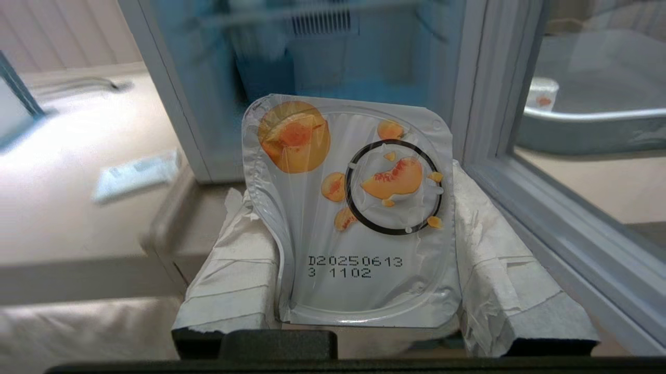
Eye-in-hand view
From where the picture was taken, pixel <487, 159> is about 360 mm away.
From the lens, pixel <34, 325> is about 734 mm away.
The range from the camera to pixel <321, 26> is 532 mm.
The distance separating pixel <34, 325> and pixel <523, 41> is roughly 1020 mm.
Compared with pixel <34, 228>, pixel <104, 139> is farther from the lens by 194 mm.
